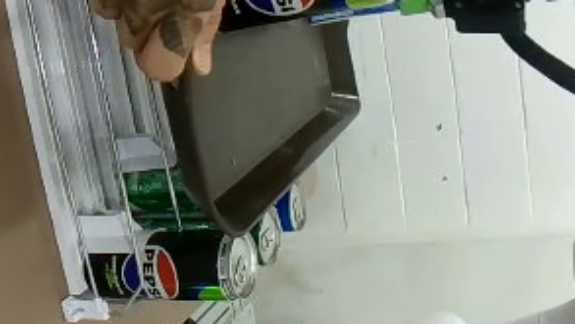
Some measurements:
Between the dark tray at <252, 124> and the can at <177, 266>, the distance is 13.5 cm.
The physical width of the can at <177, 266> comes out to 5.2 cm.
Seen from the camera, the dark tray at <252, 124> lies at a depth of 58.5 cm.
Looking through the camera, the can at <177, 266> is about 53.3 cm away.
